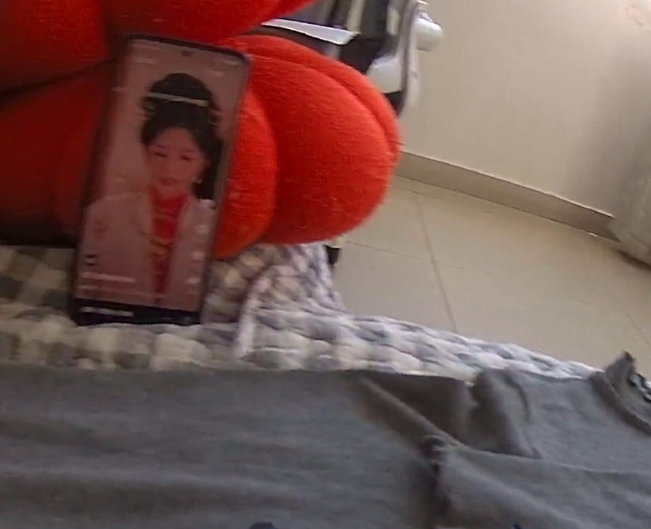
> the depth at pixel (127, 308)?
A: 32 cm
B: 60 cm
A
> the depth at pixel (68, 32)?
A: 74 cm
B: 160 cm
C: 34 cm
C
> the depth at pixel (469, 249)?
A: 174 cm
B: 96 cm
A
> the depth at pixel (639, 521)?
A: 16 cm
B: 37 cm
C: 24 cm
C
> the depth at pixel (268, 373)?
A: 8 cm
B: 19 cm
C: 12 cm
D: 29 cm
D
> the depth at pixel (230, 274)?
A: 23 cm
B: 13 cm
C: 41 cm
C
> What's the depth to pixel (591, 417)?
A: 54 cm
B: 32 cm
B
